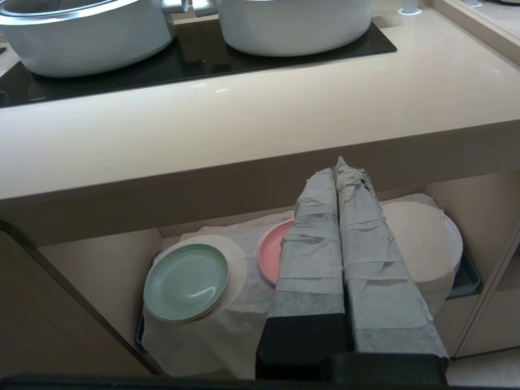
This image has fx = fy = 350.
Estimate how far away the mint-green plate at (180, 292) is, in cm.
77.2
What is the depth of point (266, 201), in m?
0.480
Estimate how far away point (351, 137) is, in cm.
45.1
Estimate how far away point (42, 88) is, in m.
0.650
